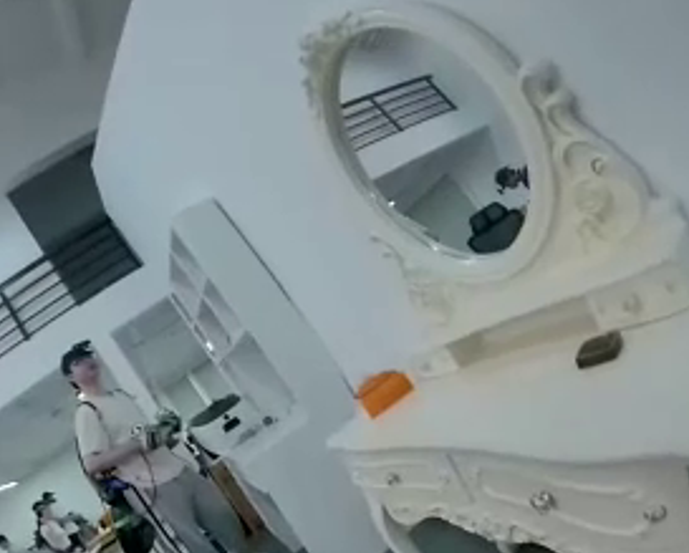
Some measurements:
> How far is point (34, 279) from me, looking through this camera?
(a) 1.96 m
(b) 3.34 m
(b)
> Can you estimate how far point (261, 87) is from point (34, 279)?
(a) 3.78 m
(b) 7.38 m
(a)
> Distance between point (425, 549) and point (223, 64) please
(a) 2.07 m
(b) 1.13 m
(a)
> please estimate depth for point (182, 84)
(a) 1.53 m
(b) 2.20 m
(a)
> Which is nearest the camera out of point (316, 390) and point (223, 64)?
(a) point (316, 390)
(b) point (223, 64)
(b)
> Depth ordering question: point (8, 266) in front of point (261, 87) relative to the camera?
(a) No
(b) Yes
(a)
> Guess how far point (425, 549) is from the lens.
(a) 0.73 m
(b) 1.49 m
(c) 0.36 m
(b)
